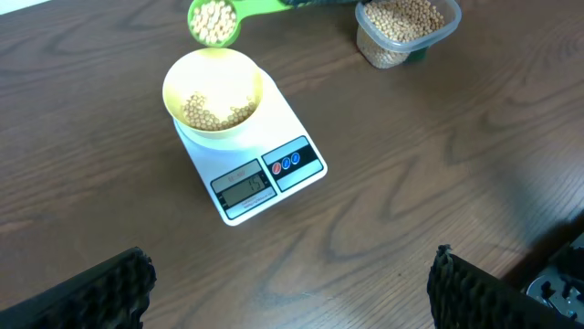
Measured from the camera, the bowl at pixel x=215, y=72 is 39.0 cm away.
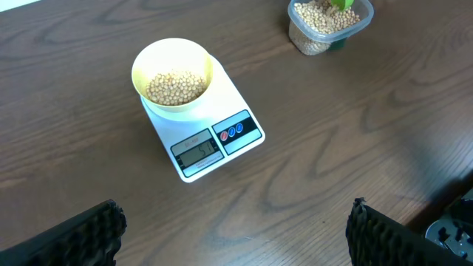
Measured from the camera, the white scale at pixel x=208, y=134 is 38.1 cm away.
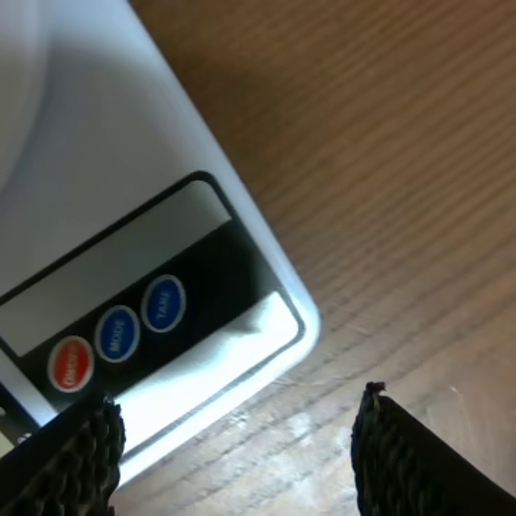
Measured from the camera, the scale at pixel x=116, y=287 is 11.7 cm away.
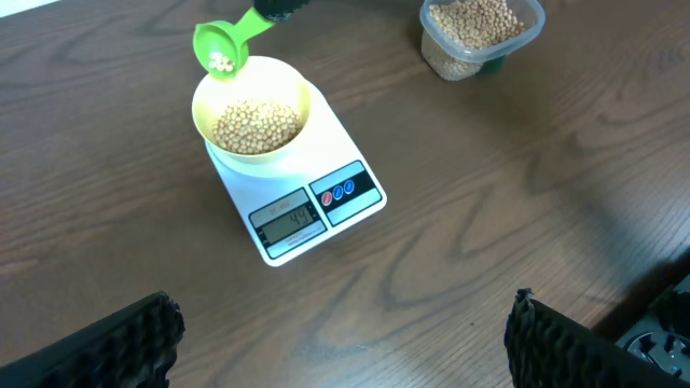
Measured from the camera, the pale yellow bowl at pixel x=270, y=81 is 38.4 cm away.
